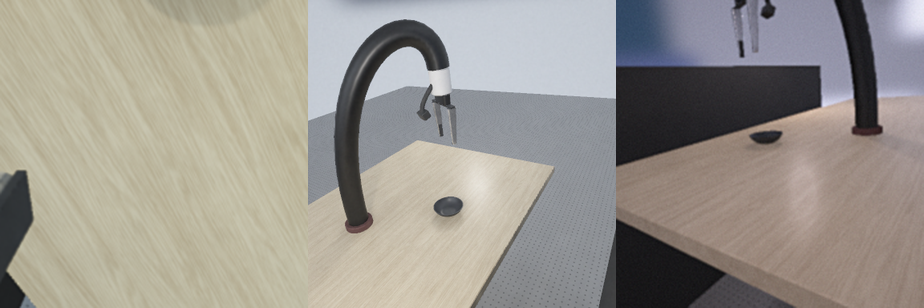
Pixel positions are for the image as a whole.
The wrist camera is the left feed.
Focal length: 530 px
the spot at (154,197) depth estimate: 16.4in
closer one (the spot at (83,199), the spot at (165,57)): the spot at (165,57)
the spot at (157,4) range from camera: 13.4in
the spot at (268,89) distance from viewpoint: 14.2in
line length the spot at (154,197) to the spot at (268,89): 4.8in
distance between the spot at (157,4) and the spot at (83,199): 6.4in
